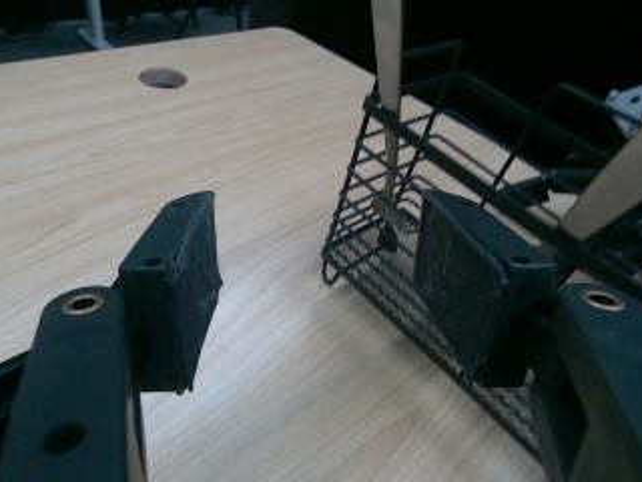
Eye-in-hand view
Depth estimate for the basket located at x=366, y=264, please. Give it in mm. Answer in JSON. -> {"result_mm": 297}
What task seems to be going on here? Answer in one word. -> Grasping
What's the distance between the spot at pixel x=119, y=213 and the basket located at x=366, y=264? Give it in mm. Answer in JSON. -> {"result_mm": 174}
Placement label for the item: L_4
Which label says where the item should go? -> L_4
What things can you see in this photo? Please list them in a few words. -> Wooden table, black wire rack, utensils, gripper fingers
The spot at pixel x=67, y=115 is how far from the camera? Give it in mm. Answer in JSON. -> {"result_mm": 367}
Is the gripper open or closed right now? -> The gripper is open.
